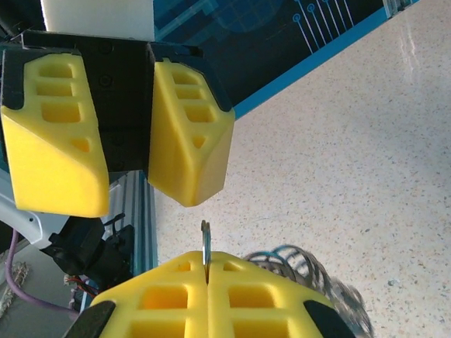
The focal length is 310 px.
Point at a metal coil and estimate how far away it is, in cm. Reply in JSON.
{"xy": [288, 260], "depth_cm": 37.9}
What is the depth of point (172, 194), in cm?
11.4
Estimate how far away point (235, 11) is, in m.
0.654
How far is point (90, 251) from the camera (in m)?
0.467
